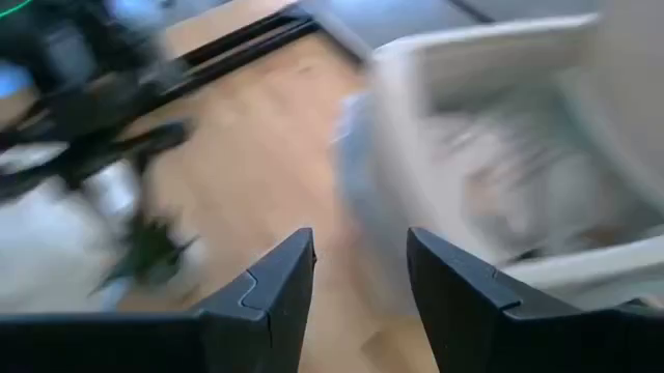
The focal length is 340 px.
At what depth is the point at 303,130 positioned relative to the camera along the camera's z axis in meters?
0.58

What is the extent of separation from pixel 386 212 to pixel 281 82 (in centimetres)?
48.7

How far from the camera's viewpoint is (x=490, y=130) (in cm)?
27.7

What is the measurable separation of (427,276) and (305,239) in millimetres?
34

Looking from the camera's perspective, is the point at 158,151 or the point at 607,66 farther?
the point at 158,151

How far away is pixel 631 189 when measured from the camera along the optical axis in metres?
0.24

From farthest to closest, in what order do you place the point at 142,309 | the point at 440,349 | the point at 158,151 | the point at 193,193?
the point at 193,193 > the point at 142,309 > the point at 158,151 > the point at 440,349

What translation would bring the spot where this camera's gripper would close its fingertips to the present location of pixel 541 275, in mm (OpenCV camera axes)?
(121, 36, 100)

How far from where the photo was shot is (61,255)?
381 mm

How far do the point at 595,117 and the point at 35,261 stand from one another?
1.836 ft

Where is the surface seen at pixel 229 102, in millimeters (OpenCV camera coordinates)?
(-183, -155, 606)

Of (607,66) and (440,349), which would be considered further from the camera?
(607,66)

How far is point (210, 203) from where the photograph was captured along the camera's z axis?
0.51 meters

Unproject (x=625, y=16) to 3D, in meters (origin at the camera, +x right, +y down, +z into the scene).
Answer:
(0.196, -0.115, 0.223)

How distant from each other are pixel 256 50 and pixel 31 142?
17.88 inches

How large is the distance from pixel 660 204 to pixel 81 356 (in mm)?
312

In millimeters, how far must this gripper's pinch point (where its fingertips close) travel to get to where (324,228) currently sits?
393

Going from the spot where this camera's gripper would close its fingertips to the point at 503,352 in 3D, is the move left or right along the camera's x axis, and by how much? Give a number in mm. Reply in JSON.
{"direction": "right", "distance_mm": 19}

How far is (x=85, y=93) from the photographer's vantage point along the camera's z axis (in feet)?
0.89

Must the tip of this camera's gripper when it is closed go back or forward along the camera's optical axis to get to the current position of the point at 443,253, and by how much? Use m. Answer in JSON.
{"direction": "back", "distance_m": 0.025}

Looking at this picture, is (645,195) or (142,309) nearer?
(645,195)

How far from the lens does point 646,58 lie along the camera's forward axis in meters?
0.22

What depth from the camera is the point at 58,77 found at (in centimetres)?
27.4

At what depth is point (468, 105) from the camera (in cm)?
28.2

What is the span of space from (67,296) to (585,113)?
1.816 feet

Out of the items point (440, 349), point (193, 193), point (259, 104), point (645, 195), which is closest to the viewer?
point (440, 349)

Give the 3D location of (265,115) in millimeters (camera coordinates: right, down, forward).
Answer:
(-117, -128, 593)
